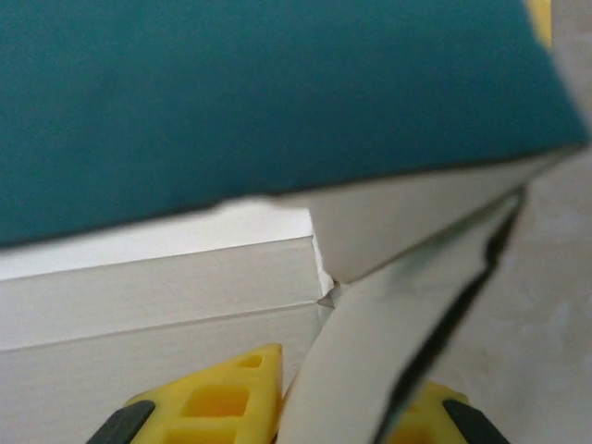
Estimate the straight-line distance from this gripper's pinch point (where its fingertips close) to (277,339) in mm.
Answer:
49

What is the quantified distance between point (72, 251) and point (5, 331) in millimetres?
41

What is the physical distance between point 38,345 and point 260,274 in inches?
3.74

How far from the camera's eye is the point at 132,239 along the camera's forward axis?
0.516ft

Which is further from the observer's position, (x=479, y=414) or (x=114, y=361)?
(x=114, y=361)

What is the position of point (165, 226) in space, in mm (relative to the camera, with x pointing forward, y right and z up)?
(158, -57, 0)

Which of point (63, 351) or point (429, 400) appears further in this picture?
point (63, 351)

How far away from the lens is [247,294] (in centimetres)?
14.7

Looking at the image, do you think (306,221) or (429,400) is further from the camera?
(306,221)

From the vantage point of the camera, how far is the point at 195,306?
147 mm

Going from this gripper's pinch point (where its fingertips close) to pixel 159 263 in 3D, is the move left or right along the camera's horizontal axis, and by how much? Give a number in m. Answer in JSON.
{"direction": "left", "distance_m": 0.058}

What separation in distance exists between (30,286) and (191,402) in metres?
0.13

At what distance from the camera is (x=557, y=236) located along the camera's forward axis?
0.14m

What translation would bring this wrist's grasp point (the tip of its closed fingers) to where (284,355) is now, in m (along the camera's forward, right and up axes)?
(0.046, -0.005, -0.014)

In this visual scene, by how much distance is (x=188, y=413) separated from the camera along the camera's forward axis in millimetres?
64

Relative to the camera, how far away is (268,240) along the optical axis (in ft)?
0.50

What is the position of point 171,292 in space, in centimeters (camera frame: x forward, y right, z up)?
(14.9, -5.1, -2.7)

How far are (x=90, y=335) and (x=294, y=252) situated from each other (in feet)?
0.29

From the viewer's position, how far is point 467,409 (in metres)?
0.06

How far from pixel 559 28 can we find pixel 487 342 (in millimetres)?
155

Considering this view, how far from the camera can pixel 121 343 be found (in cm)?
14.5

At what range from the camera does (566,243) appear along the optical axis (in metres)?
0.14

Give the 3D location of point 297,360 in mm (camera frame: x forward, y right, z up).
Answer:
(138, 0, -51)

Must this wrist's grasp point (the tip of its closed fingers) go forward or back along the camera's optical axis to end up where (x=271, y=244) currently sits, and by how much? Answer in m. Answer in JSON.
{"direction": "forward", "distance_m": 0.059}

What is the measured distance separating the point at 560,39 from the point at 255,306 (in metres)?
0.19
